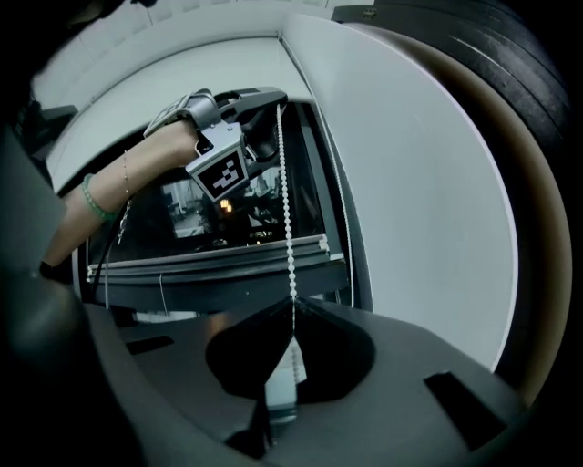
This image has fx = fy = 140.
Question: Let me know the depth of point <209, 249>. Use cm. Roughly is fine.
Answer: About 27 cm.

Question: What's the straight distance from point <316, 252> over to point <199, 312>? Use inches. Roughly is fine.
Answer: I'd say 11 in.

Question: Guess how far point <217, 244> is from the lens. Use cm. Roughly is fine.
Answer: That's 27 cm.

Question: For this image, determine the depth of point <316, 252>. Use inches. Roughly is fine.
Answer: 11 in from the camera.

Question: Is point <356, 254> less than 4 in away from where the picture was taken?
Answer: no

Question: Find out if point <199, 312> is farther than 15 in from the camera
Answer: no

